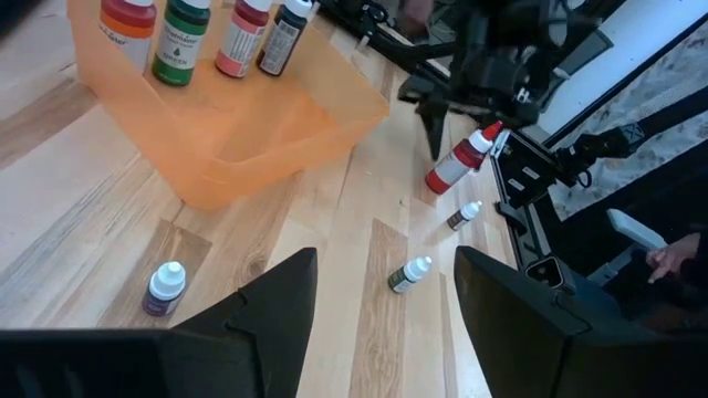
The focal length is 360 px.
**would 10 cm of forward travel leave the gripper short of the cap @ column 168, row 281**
Nope.

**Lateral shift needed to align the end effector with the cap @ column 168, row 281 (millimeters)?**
115 left

